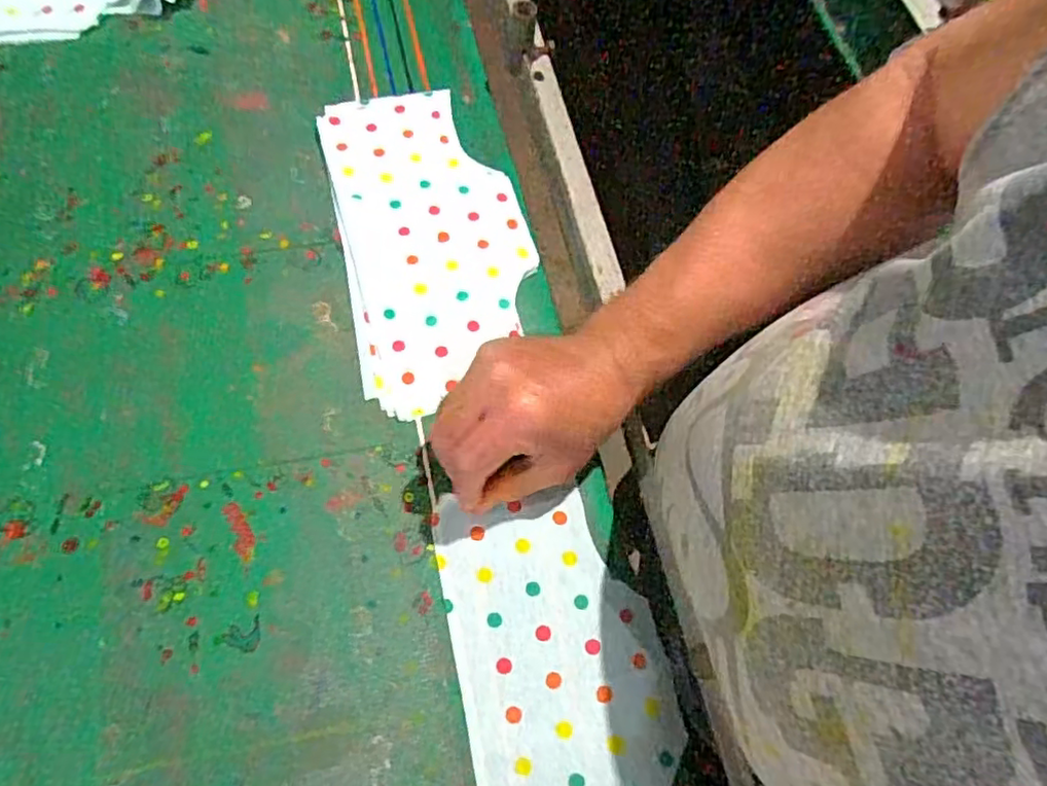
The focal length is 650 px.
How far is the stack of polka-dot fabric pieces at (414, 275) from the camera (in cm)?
51.1
